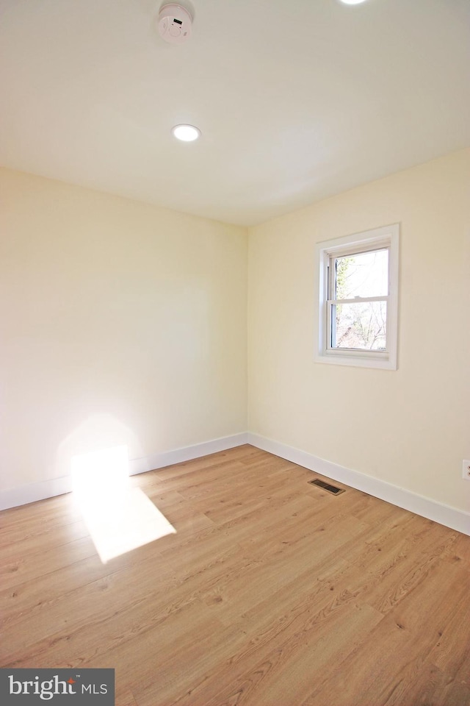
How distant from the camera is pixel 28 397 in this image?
2568 mm

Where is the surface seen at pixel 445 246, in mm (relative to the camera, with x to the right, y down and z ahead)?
(1437, -725, 2262)

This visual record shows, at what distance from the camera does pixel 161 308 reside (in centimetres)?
322

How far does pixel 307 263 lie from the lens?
3.20 meters

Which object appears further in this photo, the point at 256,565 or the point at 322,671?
the point at 256,565

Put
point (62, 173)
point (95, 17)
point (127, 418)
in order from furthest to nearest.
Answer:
point (127, 418)
point (62, 173)
point (95, 17)

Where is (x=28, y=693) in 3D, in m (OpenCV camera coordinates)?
(-0.78, 1.29, 1.25)

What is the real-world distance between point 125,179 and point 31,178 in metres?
0.69

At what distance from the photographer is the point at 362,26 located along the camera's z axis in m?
1.29

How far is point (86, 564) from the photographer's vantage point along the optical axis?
6.31ft

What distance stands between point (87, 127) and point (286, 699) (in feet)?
9.42

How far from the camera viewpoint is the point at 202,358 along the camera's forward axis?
3.56m

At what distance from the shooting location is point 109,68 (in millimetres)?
1490

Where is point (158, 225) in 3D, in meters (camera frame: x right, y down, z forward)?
(-0.73, -1.22, 3.17)

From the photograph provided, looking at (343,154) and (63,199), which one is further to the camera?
(63,199)

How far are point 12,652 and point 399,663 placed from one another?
1602 mm

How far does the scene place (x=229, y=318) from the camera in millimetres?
3773

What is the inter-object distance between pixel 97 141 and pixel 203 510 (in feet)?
8.57

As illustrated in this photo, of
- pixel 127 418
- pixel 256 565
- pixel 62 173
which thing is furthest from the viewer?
pixel 127 418

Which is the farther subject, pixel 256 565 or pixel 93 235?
pixel 93 235

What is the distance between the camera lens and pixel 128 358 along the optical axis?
3.05 metres

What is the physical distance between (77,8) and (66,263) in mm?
1756

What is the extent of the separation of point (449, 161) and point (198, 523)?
3.00m
